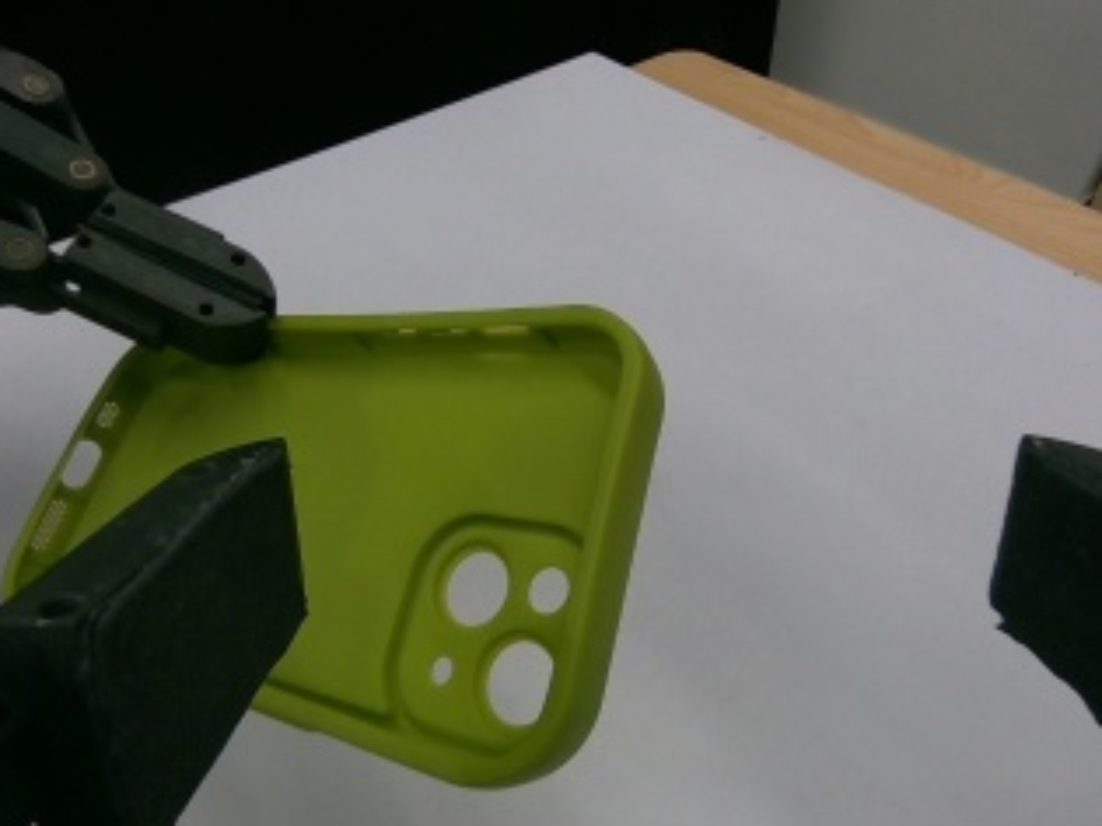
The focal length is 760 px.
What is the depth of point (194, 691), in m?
0.069
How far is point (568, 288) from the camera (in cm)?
39.9
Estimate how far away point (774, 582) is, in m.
0.270
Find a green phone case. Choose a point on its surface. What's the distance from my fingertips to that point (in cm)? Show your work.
Where the fingertips would meet: at (635, 463), depth ≈ 11.2 cm
Green phone case: at (467, 421), depth ≈ 14.0 cm
Forward = object depth - fingertip depth = 14.0 - 11.2 = 2.8 cm
Right of the fingertips ≈ -2.9 cm
Down from the fingertips ≈ -0.6 cm
Distance = √(forward² + right² + down²) = √(2.8² + (-2.9)² + (-0.6)²) = 4.1 cm
